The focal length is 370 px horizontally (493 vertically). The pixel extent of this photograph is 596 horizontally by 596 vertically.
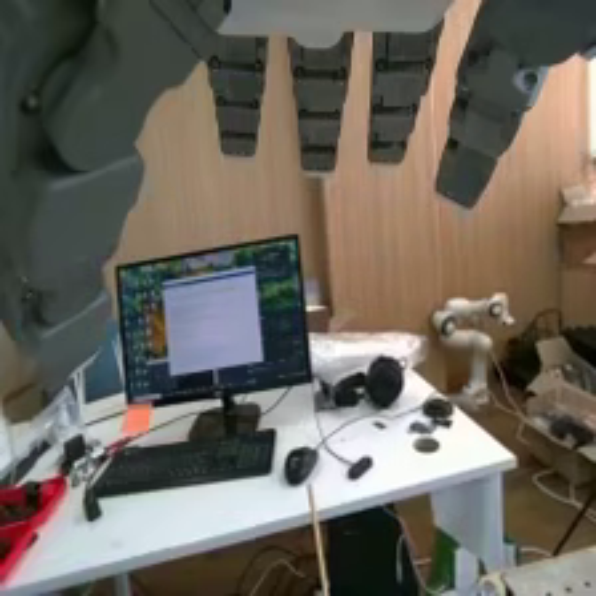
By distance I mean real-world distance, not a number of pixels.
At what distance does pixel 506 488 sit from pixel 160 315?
1.88m

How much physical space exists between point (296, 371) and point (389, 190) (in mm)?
1932

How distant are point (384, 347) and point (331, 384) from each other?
0.640 feet

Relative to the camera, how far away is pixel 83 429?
114.5cm

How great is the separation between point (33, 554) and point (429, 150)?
9.200ft

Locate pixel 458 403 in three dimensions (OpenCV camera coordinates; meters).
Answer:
(1.144, 0.584, 2.646)

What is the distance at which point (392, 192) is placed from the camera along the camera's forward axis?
2.70m

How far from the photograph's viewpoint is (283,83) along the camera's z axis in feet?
8.94

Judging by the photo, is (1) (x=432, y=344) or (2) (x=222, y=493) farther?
(1) (x=432, y=344)

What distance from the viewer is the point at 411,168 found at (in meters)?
2.72

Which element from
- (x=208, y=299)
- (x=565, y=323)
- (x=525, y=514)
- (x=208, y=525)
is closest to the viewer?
(x=208, y=525)

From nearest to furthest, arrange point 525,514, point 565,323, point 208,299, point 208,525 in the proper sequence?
point 208,525 → point 208,299 → point 525,514 → point 565,323

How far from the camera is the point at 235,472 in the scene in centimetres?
85.3

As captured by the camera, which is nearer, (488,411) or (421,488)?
(421,488)

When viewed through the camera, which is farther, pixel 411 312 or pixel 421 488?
pixel 411 312

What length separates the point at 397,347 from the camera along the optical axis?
46.51 inches

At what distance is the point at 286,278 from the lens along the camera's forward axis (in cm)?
105.3

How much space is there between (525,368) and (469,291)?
2.026ft

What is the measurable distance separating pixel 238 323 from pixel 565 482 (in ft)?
6.26

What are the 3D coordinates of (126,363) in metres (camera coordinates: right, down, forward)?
(-0.515, 0.147, 1.065)

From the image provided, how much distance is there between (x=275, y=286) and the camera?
105.4cm

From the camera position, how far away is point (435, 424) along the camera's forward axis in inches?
36.55

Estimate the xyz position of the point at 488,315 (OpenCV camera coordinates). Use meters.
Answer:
(1.362, 0.102, 2.653)
